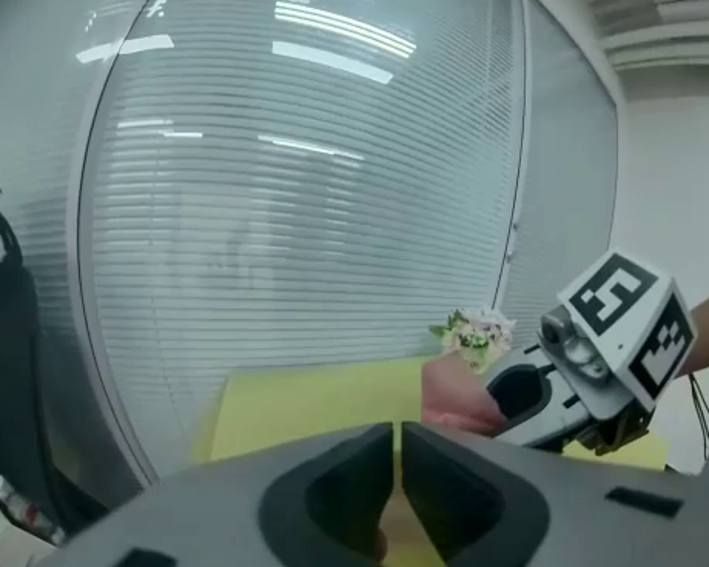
Can you tell me which is farther away, the point at x=489, y=127 or the point at x=521, y=401? Answer: the point at x=489, y=127
What's the range from the camera to the point at x=518, y=324? Use centimeters. Don't use digits. Answer: seventy-two centimetres
How far back from the lens is the point at x=398, y=201? Use centimeters. Don't use digits. Answer: fifty-three centimetres
